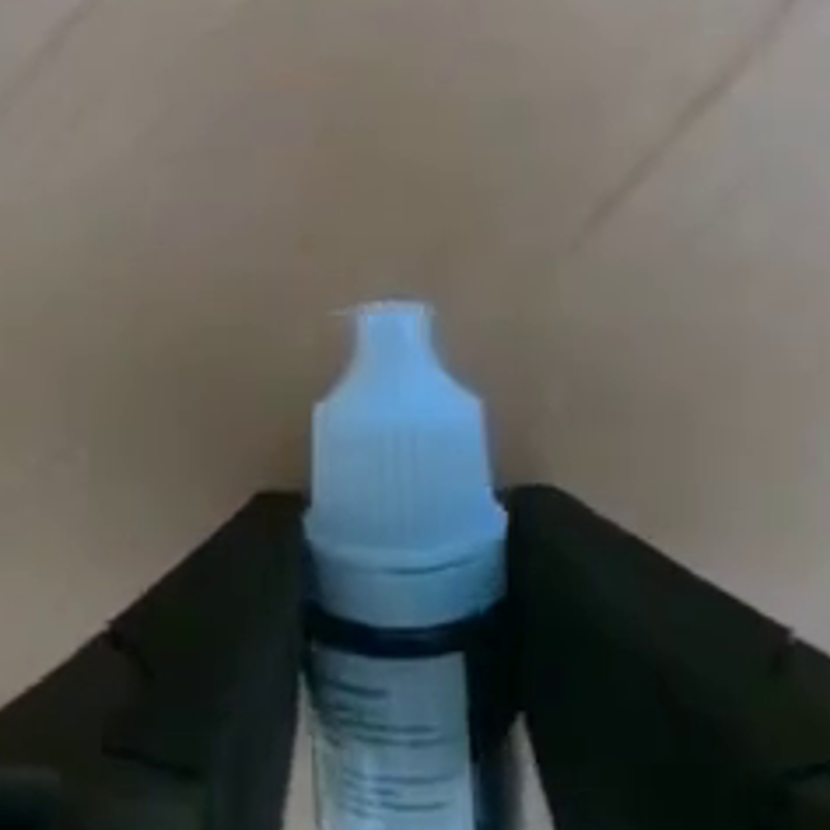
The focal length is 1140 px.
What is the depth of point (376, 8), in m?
0.10
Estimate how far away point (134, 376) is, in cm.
10.6
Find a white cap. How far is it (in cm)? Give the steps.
Pixel: (407, 516)
Endpoints: (404, 302), (404, 625)
Span in pixels = 625 - 302 = 323 px
Physical span: about 2.8 cm
Depth = focal length * physical span / span in pixels = 1140 * 2.8 / 323 = 9.9 cm
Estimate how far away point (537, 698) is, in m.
0.09
